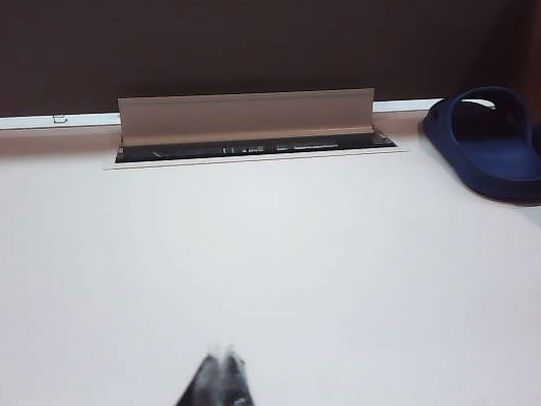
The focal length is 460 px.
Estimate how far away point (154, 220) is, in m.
0.451
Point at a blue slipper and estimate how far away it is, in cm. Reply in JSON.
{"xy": [483, 140], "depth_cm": 55.7}
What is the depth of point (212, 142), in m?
0.638
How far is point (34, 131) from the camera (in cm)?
65.8
